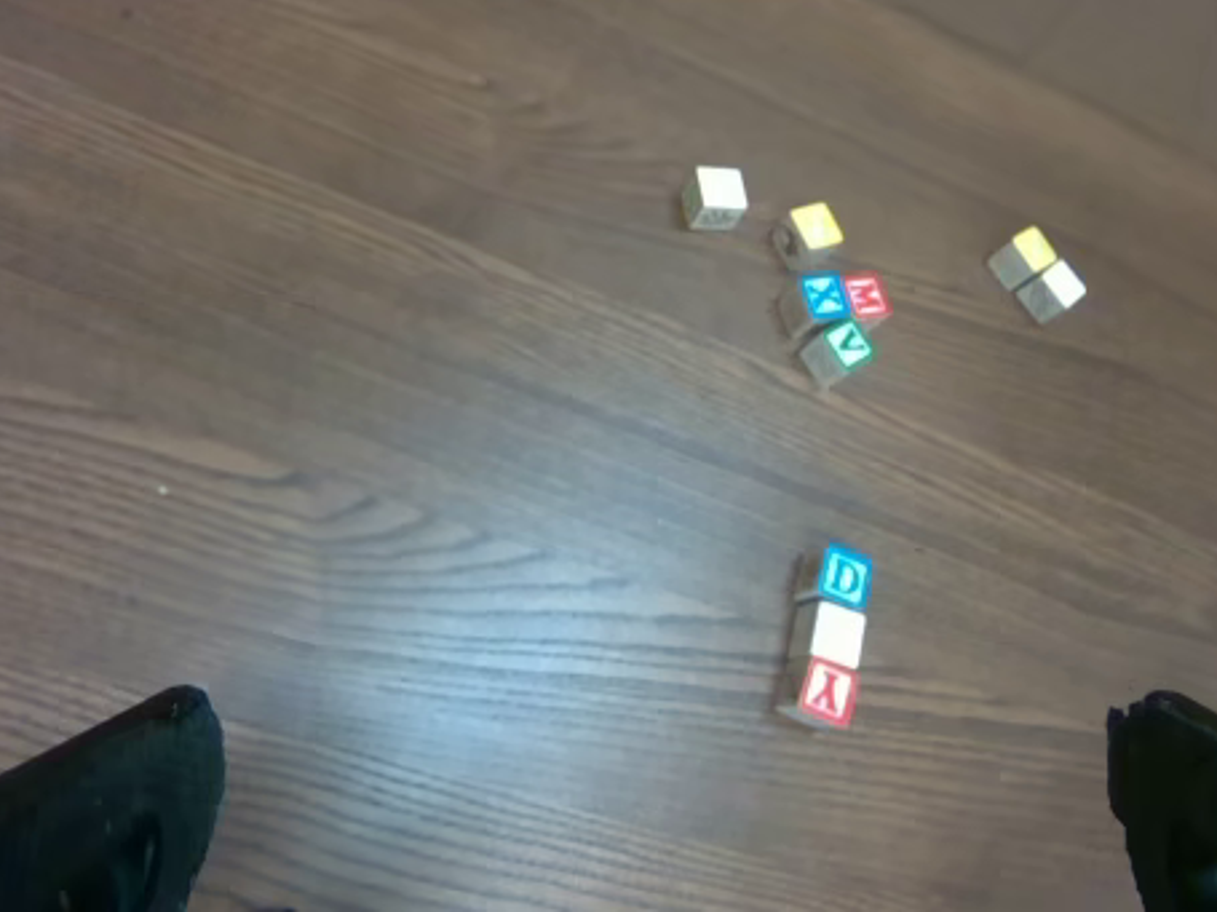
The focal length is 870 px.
Between the whitish block at (715,193) and the small red-framed wooden cube at (822,686), what's closest to the camera? Answer: the small red-framed wooden cube
Ignore everything else; how wide is the small red-framed wooden cube at (822,686)? Answer: 1.5 inches
Find the distance between the small red-framed wooden cube at (822,686) and the whitish block at (715,193). Answer: 11.9 inches
